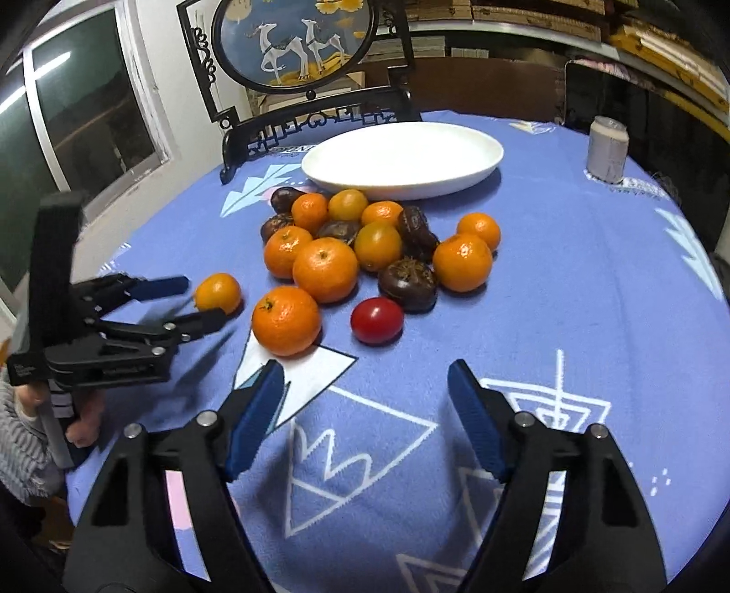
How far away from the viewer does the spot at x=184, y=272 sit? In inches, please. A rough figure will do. 11 in
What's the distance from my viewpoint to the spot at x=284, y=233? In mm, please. 216 mm
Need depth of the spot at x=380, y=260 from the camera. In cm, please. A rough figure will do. 19 cm
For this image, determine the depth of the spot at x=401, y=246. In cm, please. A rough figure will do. 20 cm
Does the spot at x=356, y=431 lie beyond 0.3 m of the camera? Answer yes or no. no
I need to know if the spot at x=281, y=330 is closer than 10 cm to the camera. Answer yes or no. no
